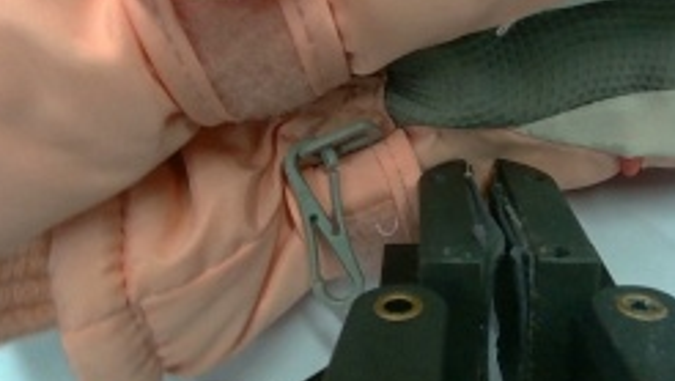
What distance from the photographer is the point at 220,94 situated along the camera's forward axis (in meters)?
0.107

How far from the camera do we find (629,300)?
0.068m

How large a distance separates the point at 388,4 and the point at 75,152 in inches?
2.36

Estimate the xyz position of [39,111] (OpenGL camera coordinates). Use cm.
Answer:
(-3.8, 1.0, -8.4)

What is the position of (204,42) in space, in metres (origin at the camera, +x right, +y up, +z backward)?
(-0.019, 0.022, -0.093)

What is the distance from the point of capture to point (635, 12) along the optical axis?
107 mm

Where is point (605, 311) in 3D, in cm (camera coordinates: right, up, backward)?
(3.1, -1.4, -6.6)

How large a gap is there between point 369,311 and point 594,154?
67 millimetres

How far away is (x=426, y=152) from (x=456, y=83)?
0.014 meters

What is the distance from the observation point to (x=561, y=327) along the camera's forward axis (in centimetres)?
7.4

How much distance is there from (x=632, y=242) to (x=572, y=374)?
49 mm

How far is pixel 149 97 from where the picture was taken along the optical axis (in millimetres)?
103

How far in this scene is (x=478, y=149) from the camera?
4.45 inches

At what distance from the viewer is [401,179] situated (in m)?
0.109

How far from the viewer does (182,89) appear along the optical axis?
105 mm

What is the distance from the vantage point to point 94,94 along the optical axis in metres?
0.084

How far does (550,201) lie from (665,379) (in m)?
0.038

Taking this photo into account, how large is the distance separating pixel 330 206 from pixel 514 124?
0.037 meters
